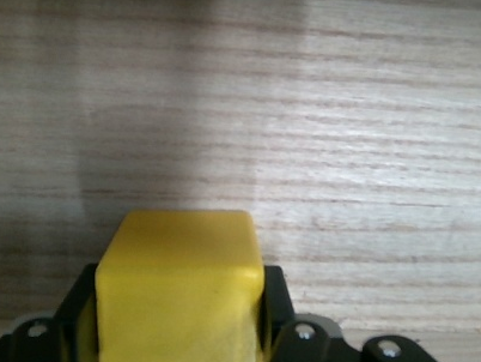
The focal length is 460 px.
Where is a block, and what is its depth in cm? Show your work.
Location: (181, 273)
Opposite edges: (97, 309), (259, 309)
Apparent size = 259 - 97 = 162 px
Actual size ≈ 4.7 cm
Distance = focal length * actual size / apparent size = 460 * 4.7 / 162 = 13.3 cm
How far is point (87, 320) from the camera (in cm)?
13.2
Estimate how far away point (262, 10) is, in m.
0.17
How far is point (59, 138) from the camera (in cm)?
17.4
